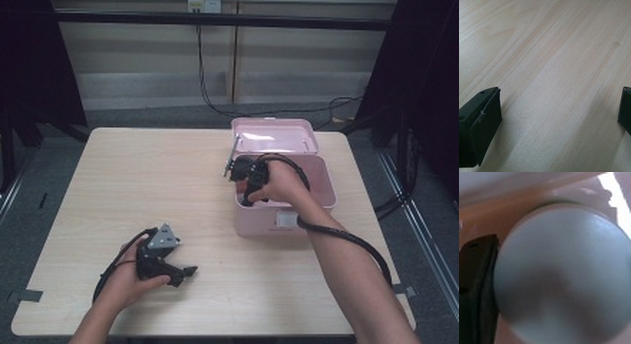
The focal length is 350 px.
further back: the grey ball located at (569,279) or the spot at pixel (470,193) = spot at pixel (470,193)
the spot at pixel (491,303) camera depth (millimeters) = 88
the spot at pixel (472,225) camera range (millimeters) = 150
the spot at pixel (564,316) depth (from camera) (millimeters) = 87
the spot at pixel (531,228) range from camera (millimeters) = 86
